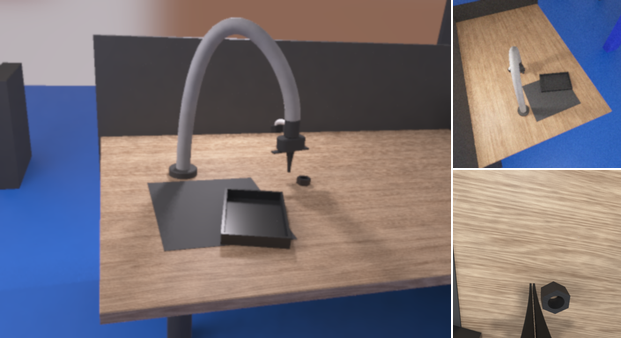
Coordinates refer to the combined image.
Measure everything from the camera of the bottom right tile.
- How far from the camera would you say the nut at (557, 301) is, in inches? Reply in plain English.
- In camera coordinates, the nut at (557, 301) has a depth of 6.4in.
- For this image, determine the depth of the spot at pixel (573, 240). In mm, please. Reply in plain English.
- In this image, the depth of the spot at pixel (573, 240) is roughly 140mm.
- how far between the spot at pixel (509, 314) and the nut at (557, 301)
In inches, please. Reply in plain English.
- The 3D distance between the spot at pixel (509, 314) and the nut at (557, 301) comes to 3.4in.
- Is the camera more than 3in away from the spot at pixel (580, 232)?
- yes
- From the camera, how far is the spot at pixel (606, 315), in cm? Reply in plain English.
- From where the picture was taken, the spot at pixel (606, 315) is about 19.6cm away.
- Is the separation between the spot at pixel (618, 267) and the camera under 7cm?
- no
